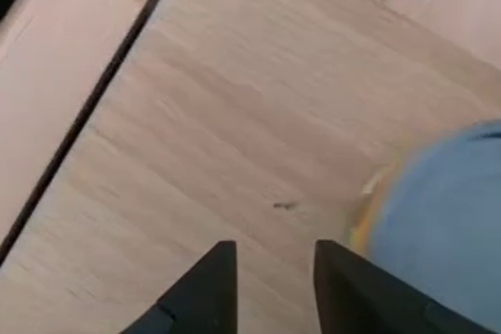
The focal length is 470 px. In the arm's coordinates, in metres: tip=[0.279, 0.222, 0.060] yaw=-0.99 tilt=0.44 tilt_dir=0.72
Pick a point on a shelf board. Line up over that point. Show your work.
Shelf board: pixel (208, 142)
Where the gripper would land: (278, 255)
Gap right in the image: about -0.020 m
Gap up in the image: about 0.033 m
Image right, in the arm's axes = (cos(yaw), sin(yaw)) = (cos(-0.99), sin(-0.99)) = (0.549, -0.836)
Image up, in the arm's axes = (-sin(yaw), cos(yaw)) = (0.836, 0.549)
Move = gap right * image right + gap up * image up = -0.020 * (0.549, -0.836) + 0.033 * (0.836, 0.549) = (0.017, 0.035) m
New position = tip + move = (0.279, 0.222) + (0.017, 0.035) = (0.296, 0.257) m
Distance to move = sqrt(0.017^2 + 0.035^2) = 0.039 m
Lined up to begin with (within 0.02 m)? 0.039 >= 0.02, so no
